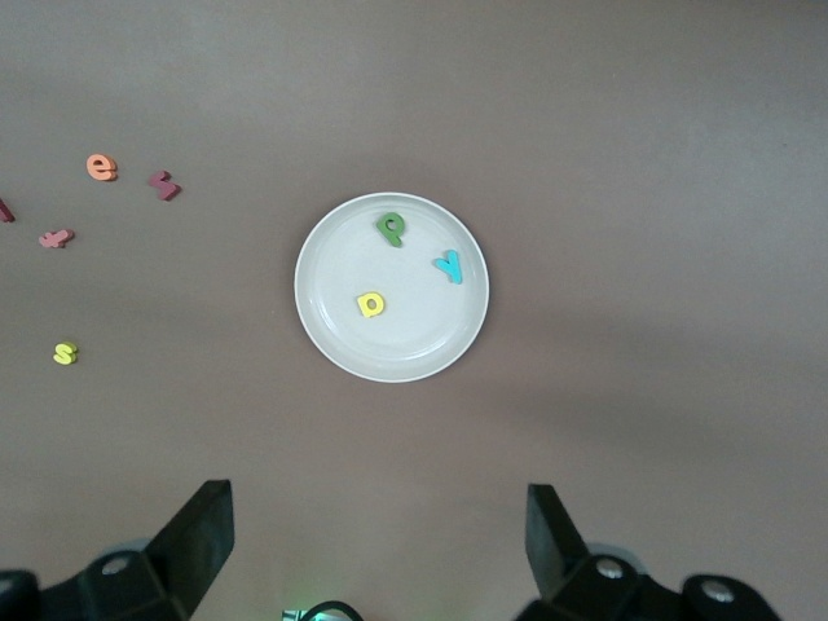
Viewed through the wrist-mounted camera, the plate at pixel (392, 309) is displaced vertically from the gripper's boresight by 19 mm up.
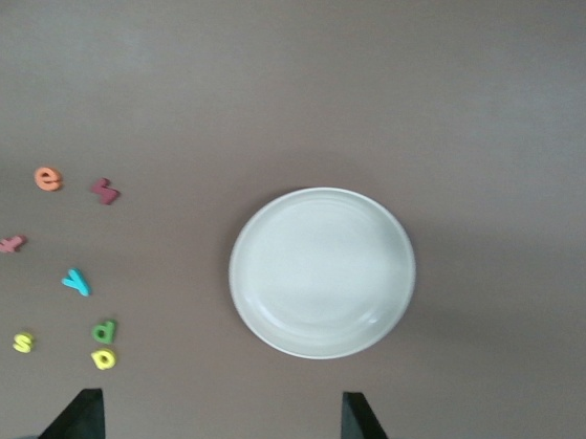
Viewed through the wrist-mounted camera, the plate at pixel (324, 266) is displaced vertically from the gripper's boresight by 10 mm up.
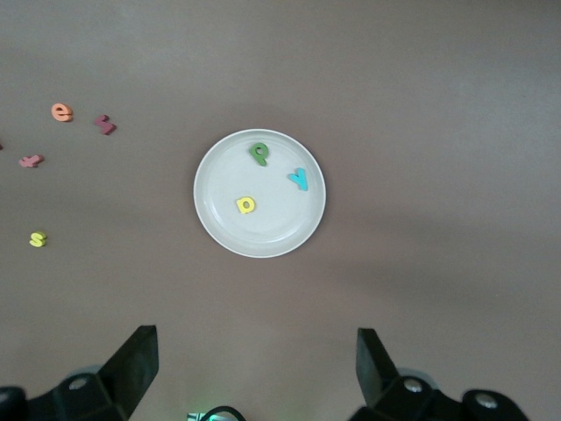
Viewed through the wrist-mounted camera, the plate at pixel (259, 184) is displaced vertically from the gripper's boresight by 59 mm up.
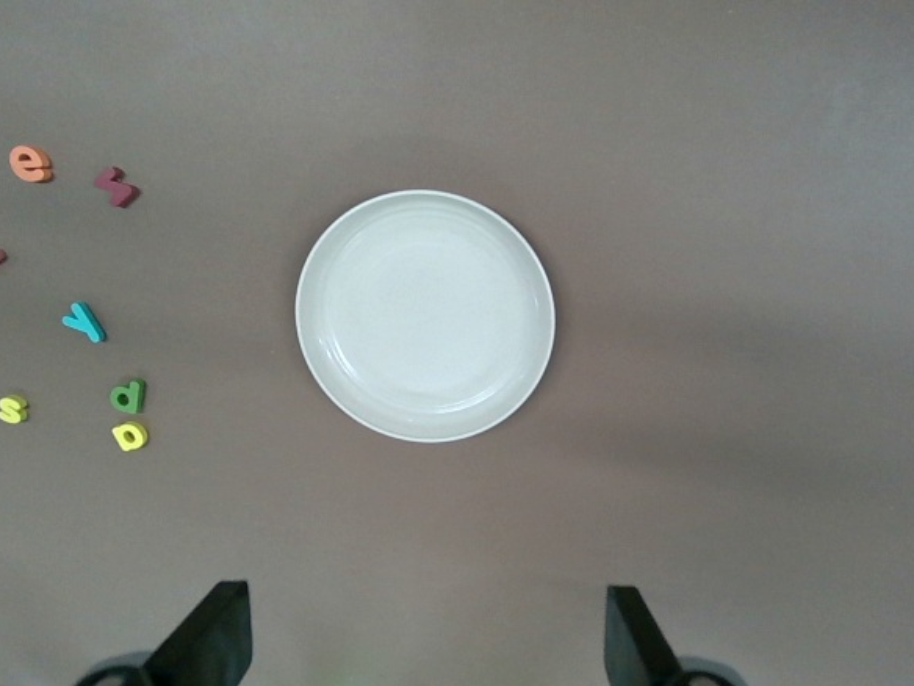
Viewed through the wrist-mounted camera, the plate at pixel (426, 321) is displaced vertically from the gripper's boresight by 67 mm up.
